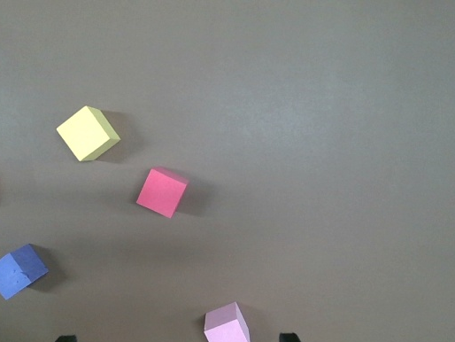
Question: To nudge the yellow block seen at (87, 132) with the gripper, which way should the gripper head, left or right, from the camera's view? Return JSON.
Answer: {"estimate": "left"}

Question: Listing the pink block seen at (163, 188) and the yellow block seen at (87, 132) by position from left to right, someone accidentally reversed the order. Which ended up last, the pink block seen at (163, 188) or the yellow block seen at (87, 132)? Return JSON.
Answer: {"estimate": "the yellow block"}

